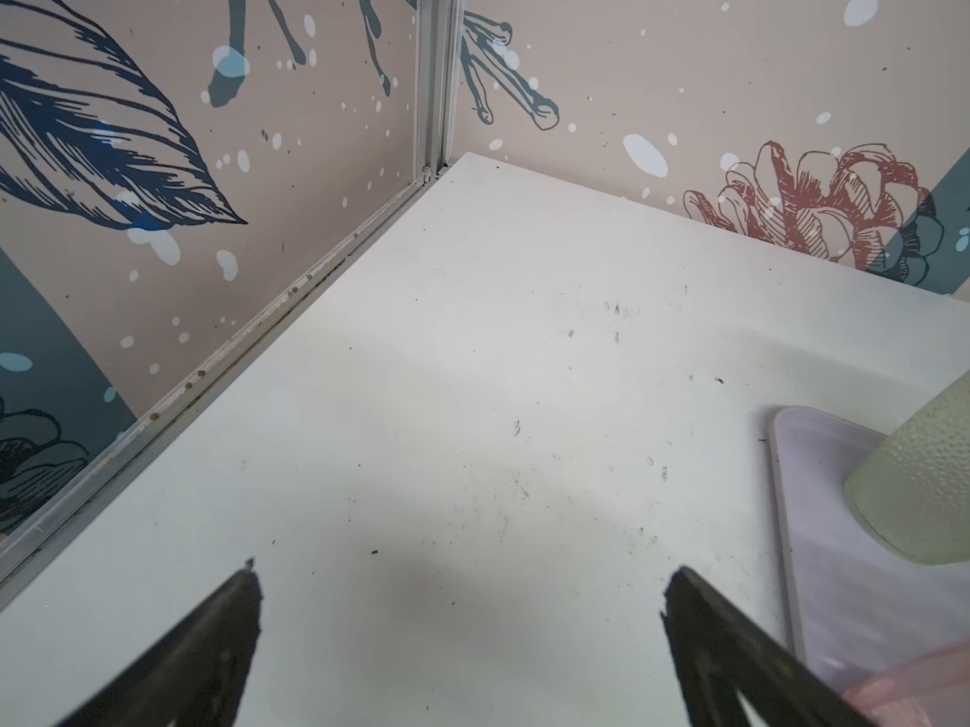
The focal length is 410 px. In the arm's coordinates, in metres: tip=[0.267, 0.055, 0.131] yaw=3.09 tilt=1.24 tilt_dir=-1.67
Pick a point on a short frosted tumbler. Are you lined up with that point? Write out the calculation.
Short frosted tumbler: at (946, 493)
Going straight down, the gripper lands at: (426, 683)
Gap right in the image ≈ 0.268 m
Gap up in the image ≈ 0.068 m
Image right, in the arm's axes = (cos(yaw), sin(yaw)) = (cos(3.09), sin(3.09)) = (-0.999, 0.052)
Image up, in the arm's axes = (-sin(yaw), cos(yaw)) = (-0.052, -0.999)
Move = gap right * image right + gap up * image up = 0.268 * (-0.999, 0.052) + 0.068 * (-0.052, -0.999) = (-0.271, -0.054) m
New position = tip + move = (0.267, 0.055) + (-0.271, -0.054) = (-0.004, 0.001) m
Distance to move = sqrt((-0.271)^2 + (-0.054)^2) = 0.276 m
Lined up (within 0.02 m)? 0.276 >= 0.02, so no
